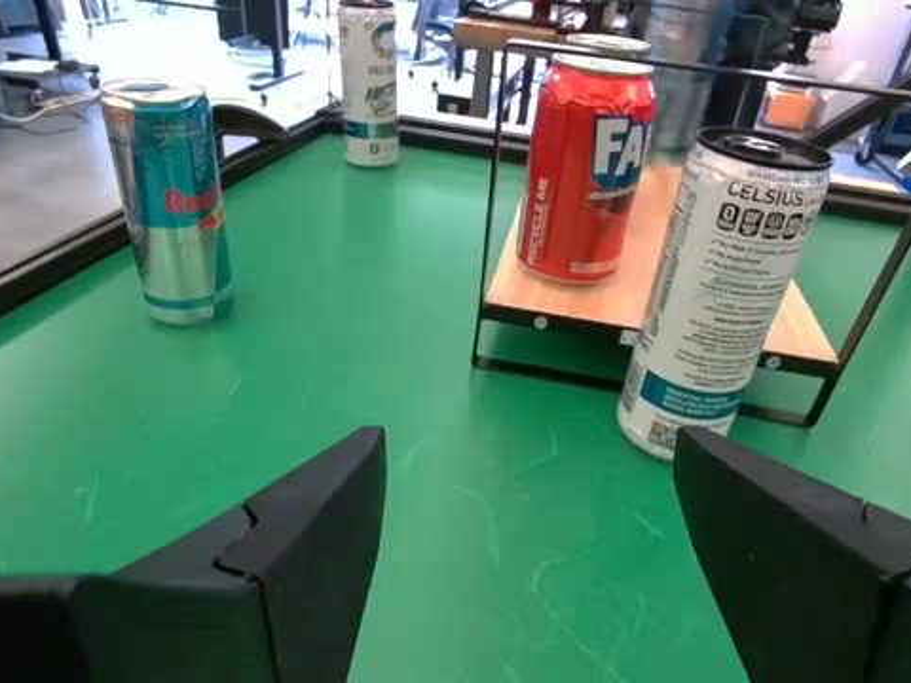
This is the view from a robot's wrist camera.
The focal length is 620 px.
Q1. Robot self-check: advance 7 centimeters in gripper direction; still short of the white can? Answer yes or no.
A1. Yes

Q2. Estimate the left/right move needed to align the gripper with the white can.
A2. Right: 9.2 centimeters

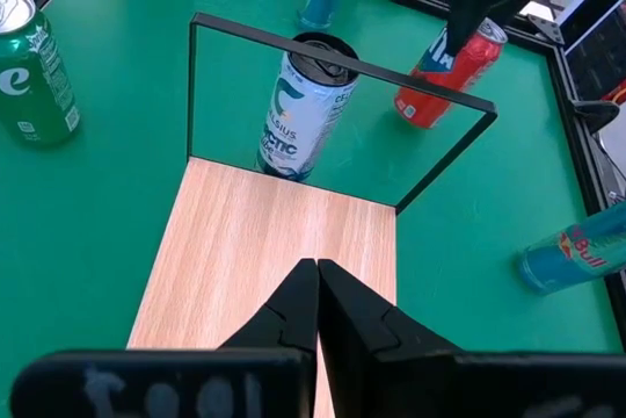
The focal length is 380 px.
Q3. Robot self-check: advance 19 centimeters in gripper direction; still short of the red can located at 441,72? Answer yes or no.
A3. Yes

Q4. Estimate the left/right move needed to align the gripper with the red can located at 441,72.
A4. Right: 16.8 centimeters

